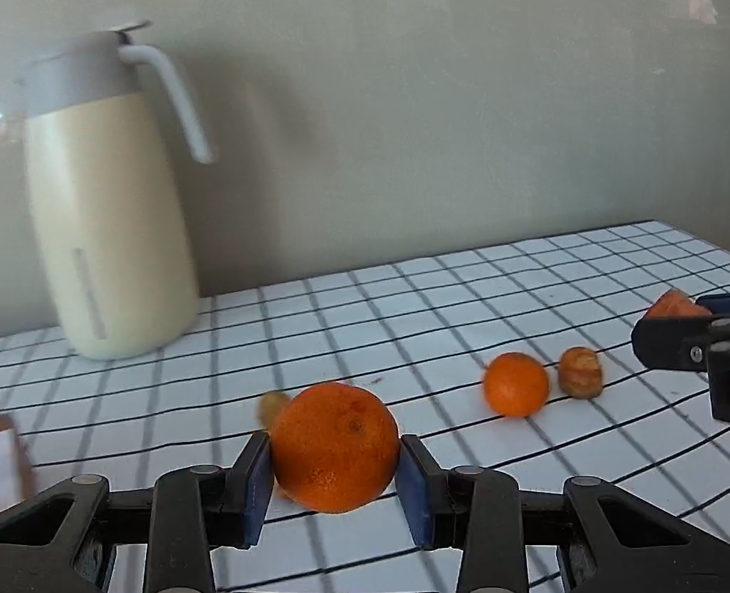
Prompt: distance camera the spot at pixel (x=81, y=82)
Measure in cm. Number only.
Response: 35.7

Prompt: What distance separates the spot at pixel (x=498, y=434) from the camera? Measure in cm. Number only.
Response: 31.4

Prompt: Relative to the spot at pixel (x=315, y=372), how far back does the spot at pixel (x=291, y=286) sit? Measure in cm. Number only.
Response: 15.7

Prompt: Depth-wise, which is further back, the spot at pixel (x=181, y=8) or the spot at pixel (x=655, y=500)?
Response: spot at pixel (x=181, y=8)

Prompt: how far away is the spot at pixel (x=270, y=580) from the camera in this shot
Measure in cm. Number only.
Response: 22.5

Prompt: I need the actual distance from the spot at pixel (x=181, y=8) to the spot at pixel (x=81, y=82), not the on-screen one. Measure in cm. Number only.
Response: 17.3

